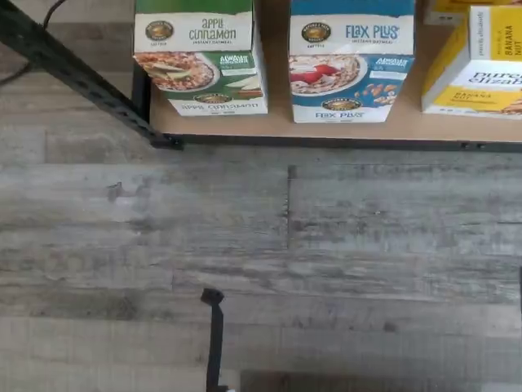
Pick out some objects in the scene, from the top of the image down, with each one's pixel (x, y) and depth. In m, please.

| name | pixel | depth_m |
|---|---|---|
| green oatmeal box | [205, 56] | 0.504 |
| blue oatmeal box | [350, 60] | 0.500 |
| yellow cereal box | [478, 71] | 0.508 |

